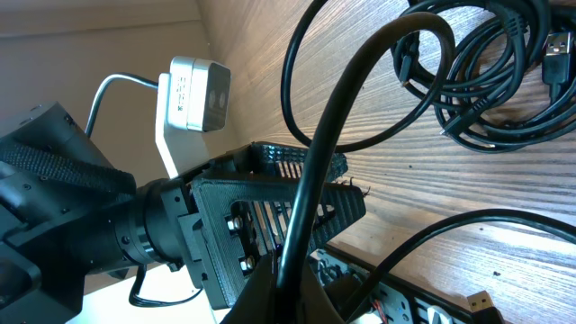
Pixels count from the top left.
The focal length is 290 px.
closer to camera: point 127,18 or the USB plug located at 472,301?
USB plug located at 472,301

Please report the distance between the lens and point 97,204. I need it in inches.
7.5

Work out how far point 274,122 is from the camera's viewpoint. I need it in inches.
24.8

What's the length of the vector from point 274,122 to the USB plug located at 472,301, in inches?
20.0

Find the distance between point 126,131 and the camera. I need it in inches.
31.4

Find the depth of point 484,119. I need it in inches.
9.4

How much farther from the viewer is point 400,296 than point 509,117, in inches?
5.8

